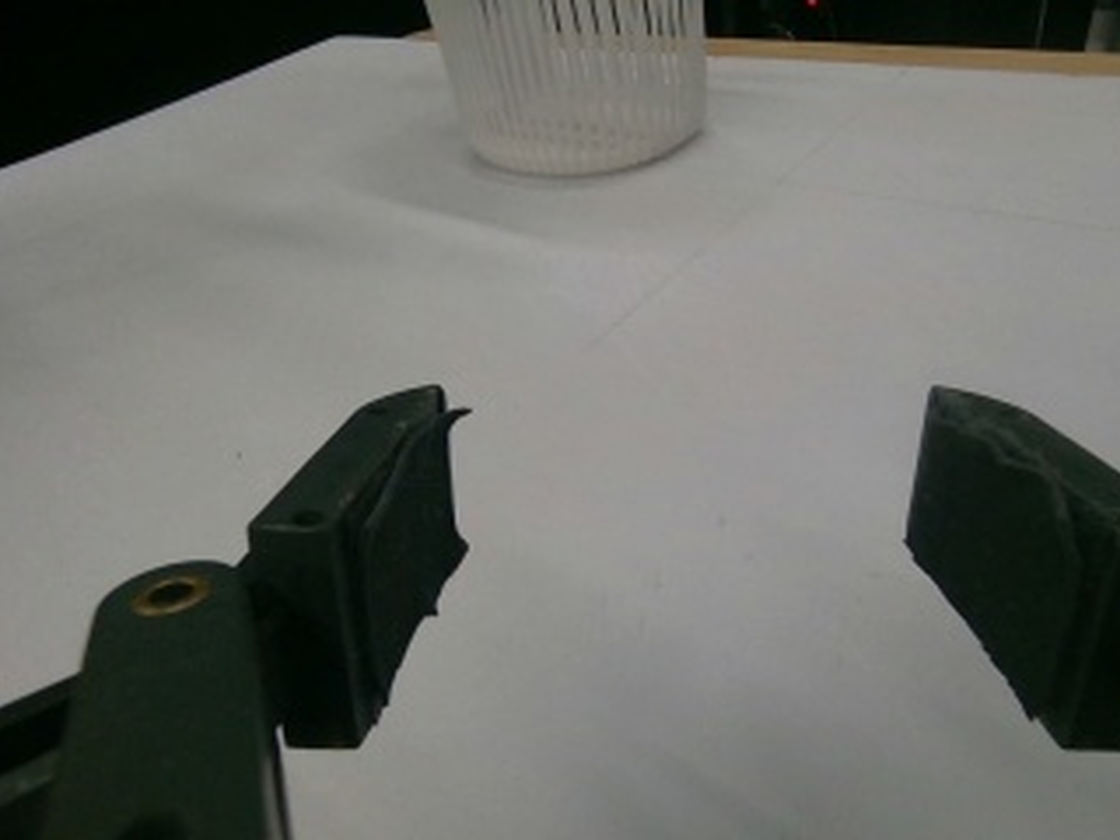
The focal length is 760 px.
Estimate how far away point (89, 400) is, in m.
0.266
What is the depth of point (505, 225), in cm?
32.3
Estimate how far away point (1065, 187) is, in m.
0.278
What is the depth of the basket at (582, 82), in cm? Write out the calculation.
Physical size ≈ 11.7 cm
Edge pixels: (453, 89), (705, 89)
Size in the image = 705 - 453 = 252 px
Depth = focal length · physical size / size in the image = 760 · 11.7 / 252 = 35.3 cm
